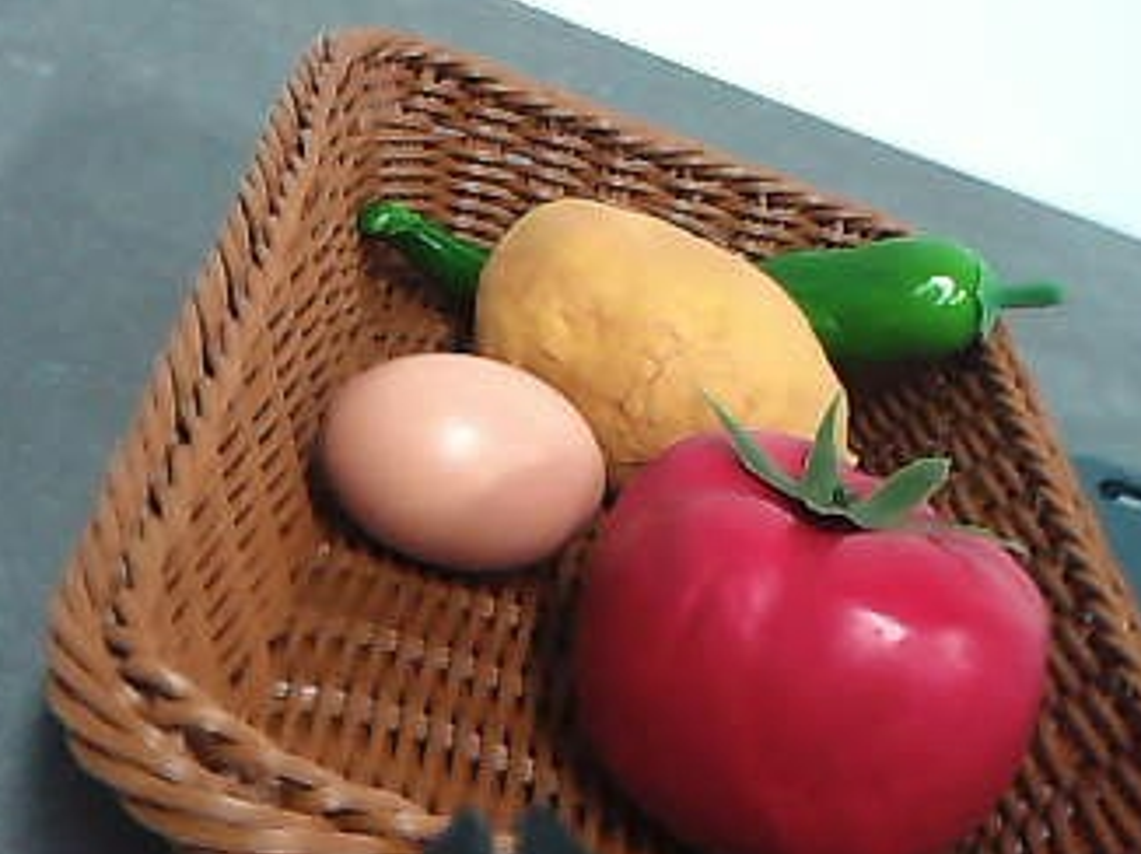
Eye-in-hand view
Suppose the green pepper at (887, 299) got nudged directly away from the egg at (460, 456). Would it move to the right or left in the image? Right
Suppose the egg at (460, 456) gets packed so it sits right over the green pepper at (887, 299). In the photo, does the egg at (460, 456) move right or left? Right
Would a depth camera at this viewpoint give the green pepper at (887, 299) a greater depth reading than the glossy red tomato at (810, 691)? Yes
